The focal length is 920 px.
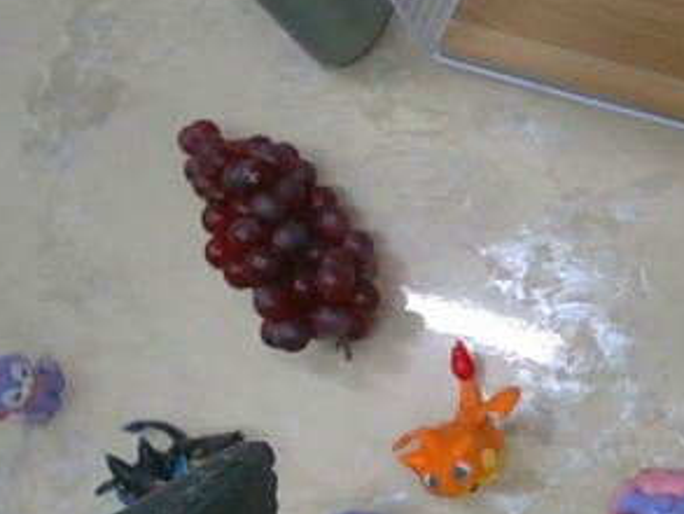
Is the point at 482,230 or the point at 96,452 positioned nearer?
the point at 482,230

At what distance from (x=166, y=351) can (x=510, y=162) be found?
9.71 inches

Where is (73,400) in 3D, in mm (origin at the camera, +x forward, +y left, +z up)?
(625, 171, -94)

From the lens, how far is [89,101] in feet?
2.294

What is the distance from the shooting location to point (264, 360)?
571mm

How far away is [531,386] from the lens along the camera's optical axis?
49.0 centimetres

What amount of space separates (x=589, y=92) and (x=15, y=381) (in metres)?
0.387

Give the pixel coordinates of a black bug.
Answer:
(159, 461)

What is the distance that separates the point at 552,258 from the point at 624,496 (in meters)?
0.142

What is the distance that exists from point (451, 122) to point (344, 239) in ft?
0.330

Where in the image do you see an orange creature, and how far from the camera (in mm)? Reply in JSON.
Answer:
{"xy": [461, 452], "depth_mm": 437}

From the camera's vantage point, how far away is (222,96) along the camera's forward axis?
25.48 inches

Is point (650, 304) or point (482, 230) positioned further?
point (482, 230)

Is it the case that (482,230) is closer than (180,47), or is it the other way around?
(482,230)

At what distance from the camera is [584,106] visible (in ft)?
1.727

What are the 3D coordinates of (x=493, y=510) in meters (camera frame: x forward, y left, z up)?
(0.478, -0.081, -0.136)

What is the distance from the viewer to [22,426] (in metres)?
0.638

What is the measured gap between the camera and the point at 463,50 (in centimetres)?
55.6

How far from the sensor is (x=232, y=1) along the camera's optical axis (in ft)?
2.194
